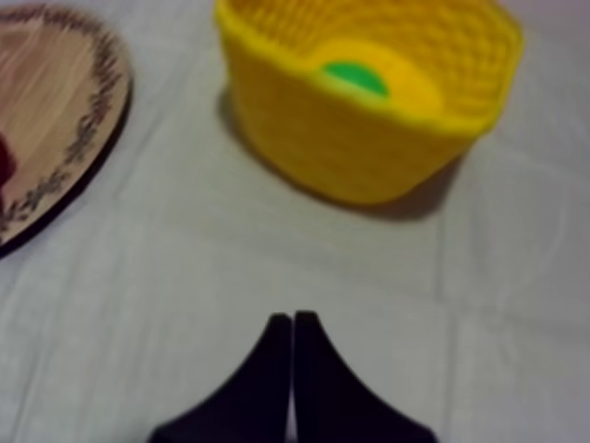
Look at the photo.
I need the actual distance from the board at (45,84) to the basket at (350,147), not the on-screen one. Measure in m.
0.256 m
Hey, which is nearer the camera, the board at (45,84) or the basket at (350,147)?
the basket
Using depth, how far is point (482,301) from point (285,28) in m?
0.248 m
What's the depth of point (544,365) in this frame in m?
0.271 m
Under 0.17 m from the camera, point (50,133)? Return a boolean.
false
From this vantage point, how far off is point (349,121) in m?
0.233 m
